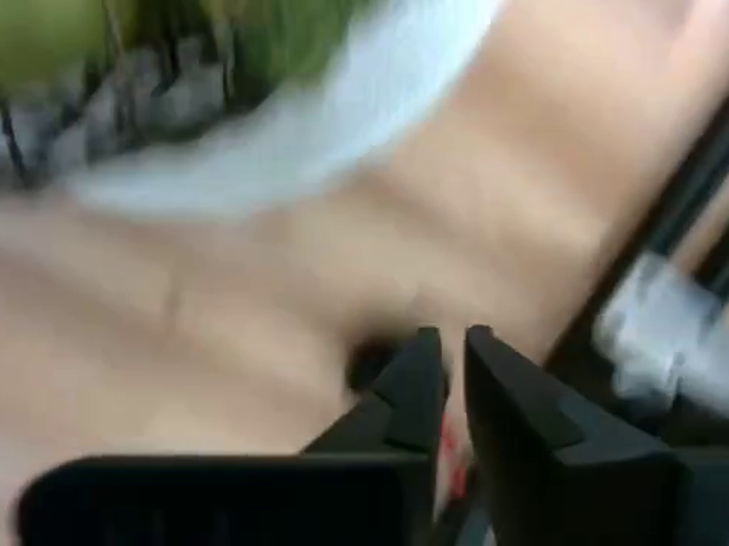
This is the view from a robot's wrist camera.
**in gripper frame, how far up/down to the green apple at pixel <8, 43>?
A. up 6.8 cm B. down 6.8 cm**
A.

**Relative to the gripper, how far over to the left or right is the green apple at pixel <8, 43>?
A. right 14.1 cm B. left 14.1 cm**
B.

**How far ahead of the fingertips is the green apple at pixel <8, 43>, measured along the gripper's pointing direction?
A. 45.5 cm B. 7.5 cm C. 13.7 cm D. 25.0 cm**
B.

